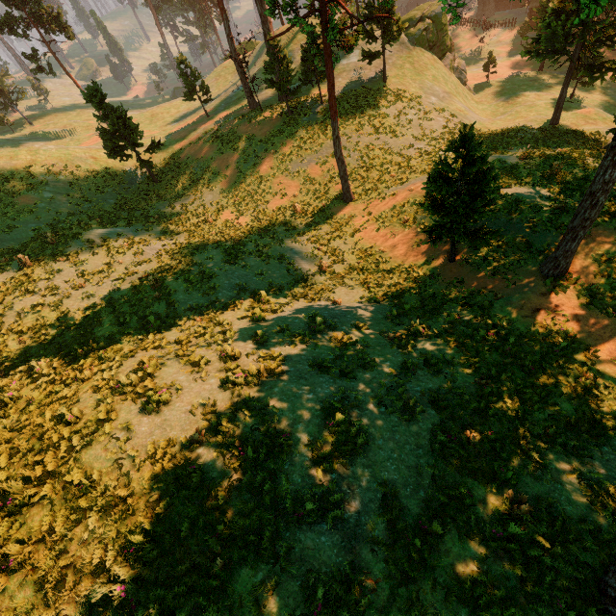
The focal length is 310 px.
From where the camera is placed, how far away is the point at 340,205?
2438 cm

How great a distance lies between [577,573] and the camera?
19.5ft

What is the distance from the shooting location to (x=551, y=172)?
16.9 m

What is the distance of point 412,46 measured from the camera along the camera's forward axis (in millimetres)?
35406

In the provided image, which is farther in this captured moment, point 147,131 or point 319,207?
point 147,131

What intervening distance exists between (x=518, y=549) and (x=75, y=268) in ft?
72.4

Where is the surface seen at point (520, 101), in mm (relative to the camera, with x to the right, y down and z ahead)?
(25603, -24906, 37156)

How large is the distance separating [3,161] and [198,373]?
3426cm

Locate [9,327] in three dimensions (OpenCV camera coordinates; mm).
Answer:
(-13258, 875, 13664)

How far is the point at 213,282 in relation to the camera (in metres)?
15.6

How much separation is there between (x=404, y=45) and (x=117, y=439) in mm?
46272

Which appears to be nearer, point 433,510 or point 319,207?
point 433,510

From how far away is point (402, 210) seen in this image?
20.3 metres

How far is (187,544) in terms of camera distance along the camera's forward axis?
553 cm

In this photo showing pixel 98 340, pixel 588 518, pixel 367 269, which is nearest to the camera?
pixel 588 518

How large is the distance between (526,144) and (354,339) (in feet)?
75.2

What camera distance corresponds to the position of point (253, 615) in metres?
5.14

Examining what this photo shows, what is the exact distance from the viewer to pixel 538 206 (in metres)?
14.4

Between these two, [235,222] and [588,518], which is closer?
[588,518]

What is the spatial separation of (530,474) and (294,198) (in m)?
23.6

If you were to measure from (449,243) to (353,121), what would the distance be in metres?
19.0

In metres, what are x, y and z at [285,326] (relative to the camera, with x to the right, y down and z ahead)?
(-0.86, 0.71, 11.73)

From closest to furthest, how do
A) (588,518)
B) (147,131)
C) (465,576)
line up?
(465,576) → (588,518) → (147,131)
